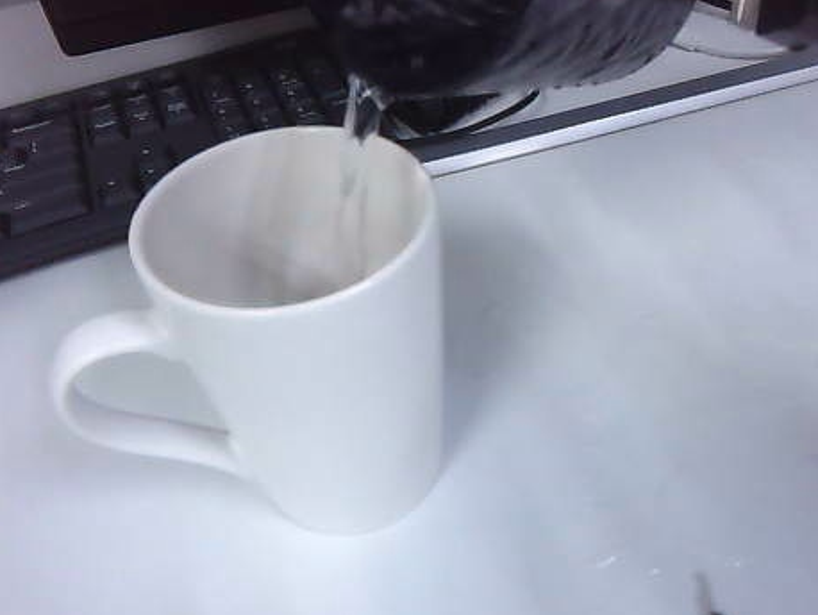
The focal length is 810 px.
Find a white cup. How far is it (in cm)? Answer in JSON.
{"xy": [313, 344], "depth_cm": 20.9}
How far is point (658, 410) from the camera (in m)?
0.325
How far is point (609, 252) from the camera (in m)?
0.390
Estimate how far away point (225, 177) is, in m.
0.251
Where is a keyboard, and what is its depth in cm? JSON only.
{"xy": [2, 192], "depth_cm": 40.5}
